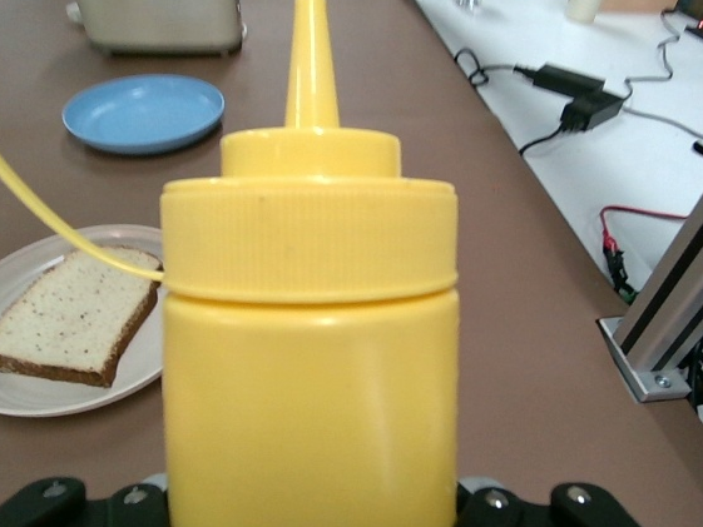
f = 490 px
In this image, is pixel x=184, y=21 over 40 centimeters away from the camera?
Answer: yes
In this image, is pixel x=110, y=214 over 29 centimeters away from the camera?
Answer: yes
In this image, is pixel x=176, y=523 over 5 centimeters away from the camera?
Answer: yes
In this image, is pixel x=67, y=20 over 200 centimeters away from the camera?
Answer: no
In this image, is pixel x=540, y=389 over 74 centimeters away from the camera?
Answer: no
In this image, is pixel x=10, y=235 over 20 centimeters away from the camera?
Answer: yes
